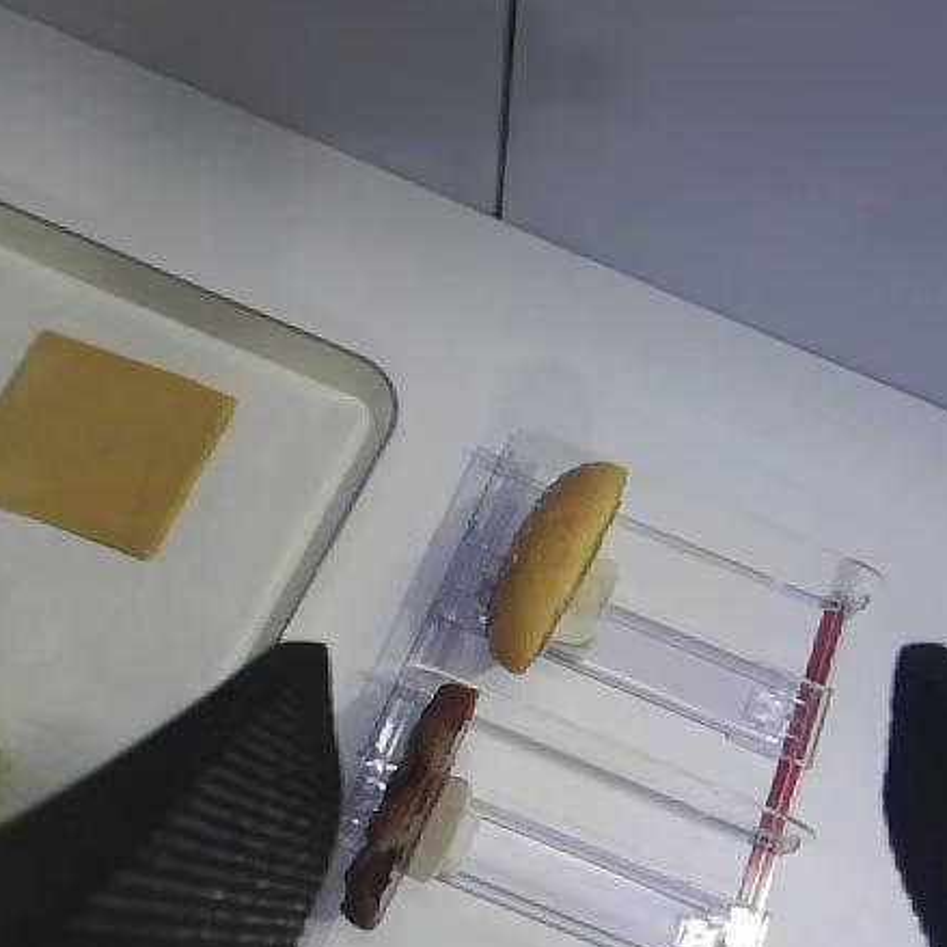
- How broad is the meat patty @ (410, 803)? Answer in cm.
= 1.8
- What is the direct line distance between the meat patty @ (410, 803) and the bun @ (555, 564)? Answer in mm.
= 97
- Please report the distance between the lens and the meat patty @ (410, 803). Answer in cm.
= 35.5
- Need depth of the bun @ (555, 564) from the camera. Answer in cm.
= 39.0
